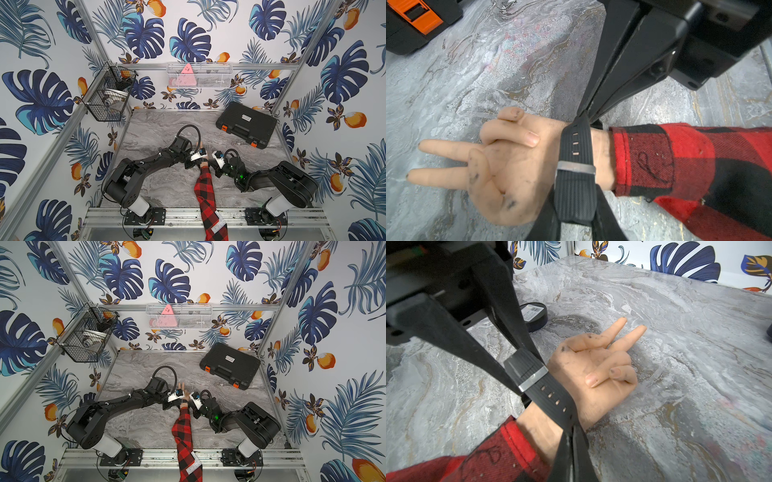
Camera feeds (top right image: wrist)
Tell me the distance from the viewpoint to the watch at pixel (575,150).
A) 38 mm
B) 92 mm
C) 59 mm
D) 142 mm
B

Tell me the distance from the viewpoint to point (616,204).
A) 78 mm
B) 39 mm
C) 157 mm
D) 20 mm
C

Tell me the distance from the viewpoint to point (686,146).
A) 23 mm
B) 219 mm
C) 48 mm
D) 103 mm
D

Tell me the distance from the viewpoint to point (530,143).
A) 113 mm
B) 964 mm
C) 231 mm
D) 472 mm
A

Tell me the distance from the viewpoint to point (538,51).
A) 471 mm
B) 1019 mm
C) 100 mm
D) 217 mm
D

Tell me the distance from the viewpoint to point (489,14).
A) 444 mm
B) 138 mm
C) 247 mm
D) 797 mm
C

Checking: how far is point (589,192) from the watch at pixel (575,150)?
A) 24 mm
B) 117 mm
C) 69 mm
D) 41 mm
A

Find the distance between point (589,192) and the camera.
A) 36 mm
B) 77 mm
B

